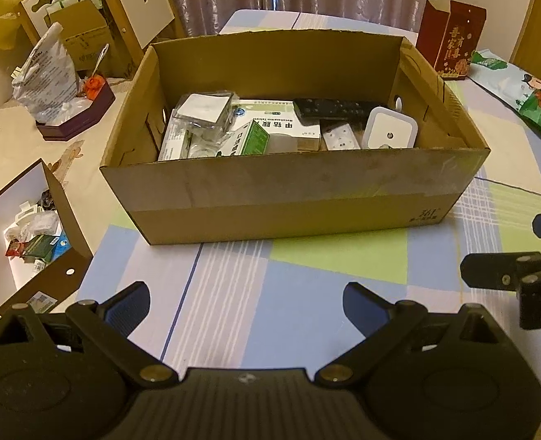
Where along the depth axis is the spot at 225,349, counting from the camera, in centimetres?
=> 26.0
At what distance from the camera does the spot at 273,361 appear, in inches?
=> 10.0
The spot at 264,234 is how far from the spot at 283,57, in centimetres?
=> 22.6
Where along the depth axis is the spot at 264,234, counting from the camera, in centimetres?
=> 30.7
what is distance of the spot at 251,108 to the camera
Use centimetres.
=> 39.0
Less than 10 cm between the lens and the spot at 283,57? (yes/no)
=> No.
